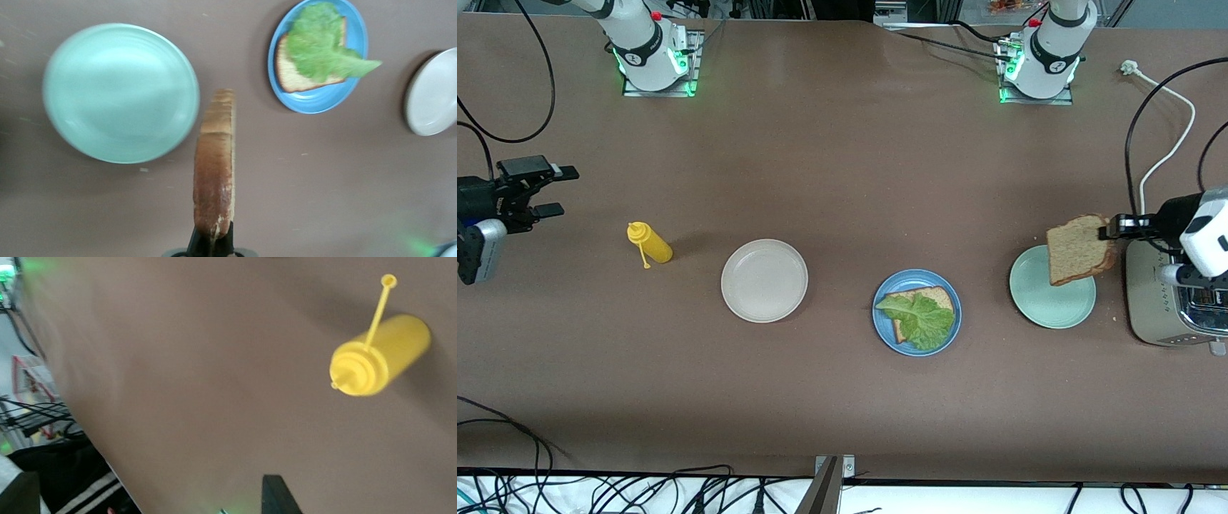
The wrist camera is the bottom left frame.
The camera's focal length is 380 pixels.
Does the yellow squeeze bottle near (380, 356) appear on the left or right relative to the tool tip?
right
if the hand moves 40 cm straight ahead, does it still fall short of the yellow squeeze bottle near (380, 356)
no
